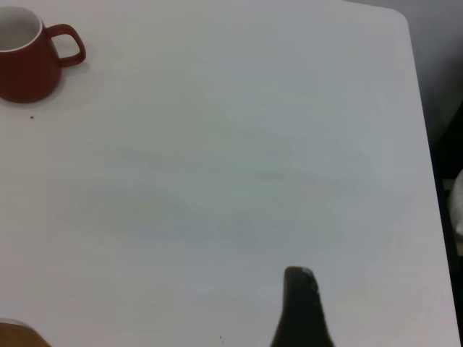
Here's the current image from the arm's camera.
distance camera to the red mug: 49.6 cm
